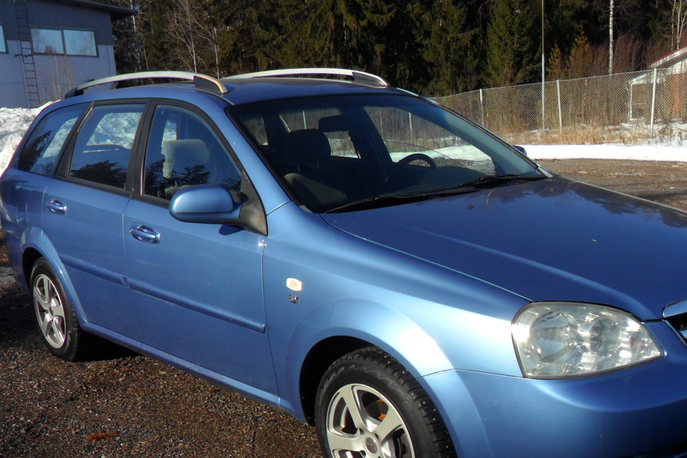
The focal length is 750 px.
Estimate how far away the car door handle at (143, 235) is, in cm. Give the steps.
Edge pixels: (130, 229), (159, 239)
Physical size: about 13.3 cm
Size in the image = sqrt((159 - 130)^2 + (239 - 229)^2) = 31 px
Depth = focal length * physical size / size in the image = 750 * 13.3 / 31 = 321.8 cm
